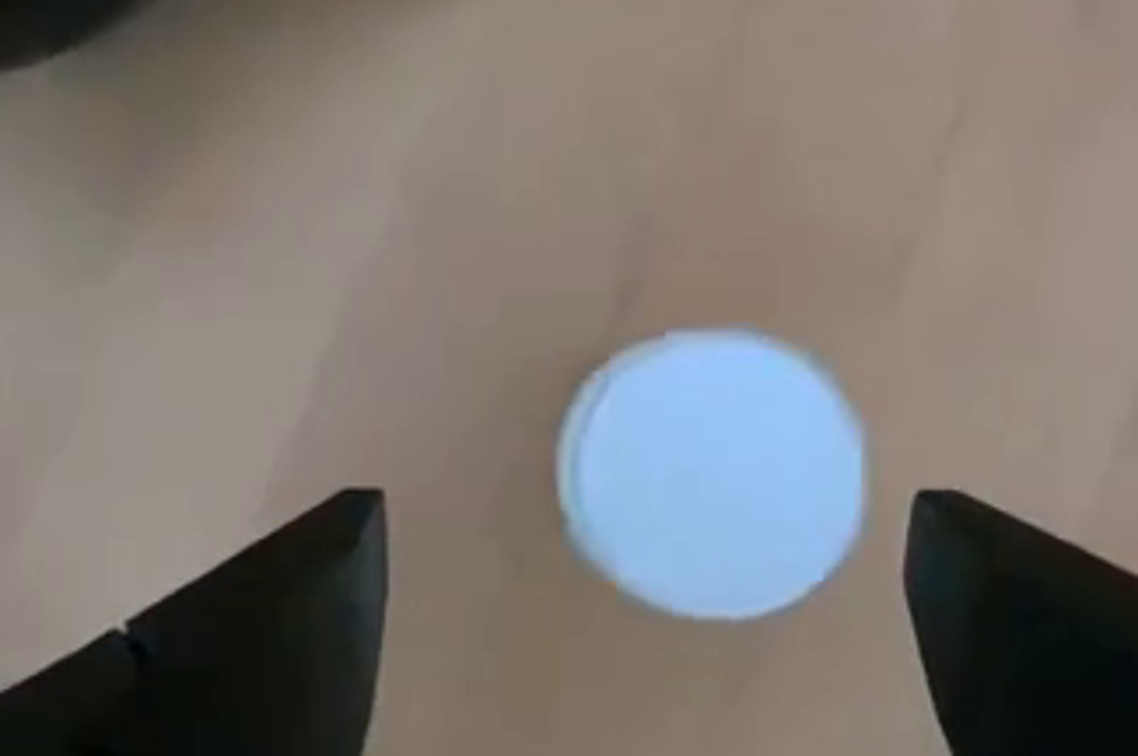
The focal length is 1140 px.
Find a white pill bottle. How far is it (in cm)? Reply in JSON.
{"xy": [712, 470], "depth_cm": 13.6}
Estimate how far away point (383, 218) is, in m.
0.206
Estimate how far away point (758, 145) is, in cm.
20.9
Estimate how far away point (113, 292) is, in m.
0.204
